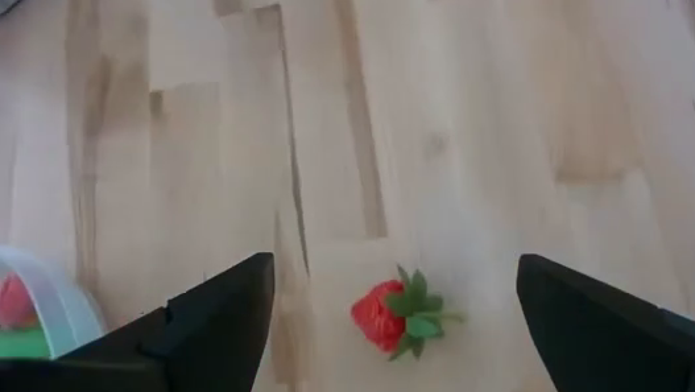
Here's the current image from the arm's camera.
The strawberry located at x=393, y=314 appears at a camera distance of 0.216 m.
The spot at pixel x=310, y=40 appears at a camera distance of 0.289 m.
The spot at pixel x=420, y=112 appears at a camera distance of 0.261 m.
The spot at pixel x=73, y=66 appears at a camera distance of 0.307 m.
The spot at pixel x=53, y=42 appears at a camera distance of 0.316 m.
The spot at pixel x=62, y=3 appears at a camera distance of 0.327 m.
